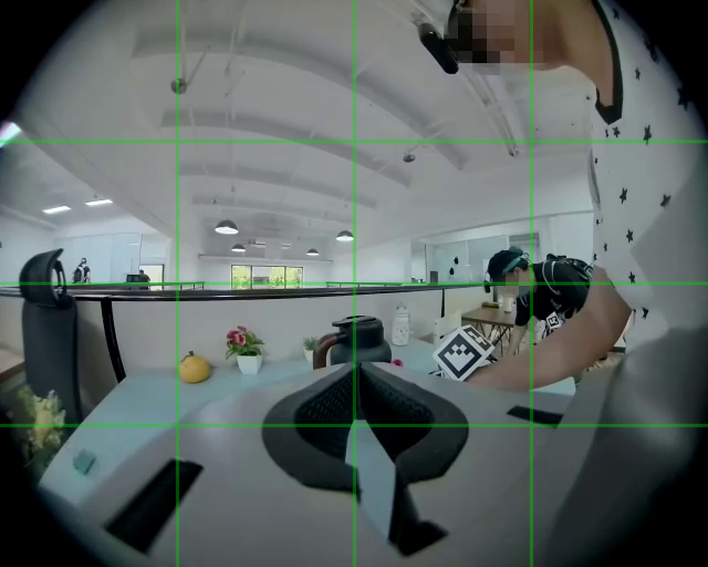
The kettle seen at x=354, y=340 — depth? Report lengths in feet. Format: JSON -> {"answer_ft": 1.1}
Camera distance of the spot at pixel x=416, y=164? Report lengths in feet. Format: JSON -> {"answer_ft": 10.5}
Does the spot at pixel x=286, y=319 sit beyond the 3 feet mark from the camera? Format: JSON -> {"answer": false}
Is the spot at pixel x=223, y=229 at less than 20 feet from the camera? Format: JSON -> {"answer": true}
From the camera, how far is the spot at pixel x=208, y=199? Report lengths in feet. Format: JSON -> {"answer_ft": 11.4}
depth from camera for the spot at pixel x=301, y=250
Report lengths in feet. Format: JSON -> {"answer_ft": 19.2}
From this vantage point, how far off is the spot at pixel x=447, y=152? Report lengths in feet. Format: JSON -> {"answer_ft": 8.3}
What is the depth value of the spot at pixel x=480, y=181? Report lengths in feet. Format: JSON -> {"answer_ft": 9.1}
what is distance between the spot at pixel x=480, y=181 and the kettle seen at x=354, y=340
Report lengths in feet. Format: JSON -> {"answer_ft": 14.0}
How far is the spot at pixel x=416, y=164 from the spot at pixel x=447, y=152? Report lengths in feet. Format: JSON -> {"answer_ft": 2.7}
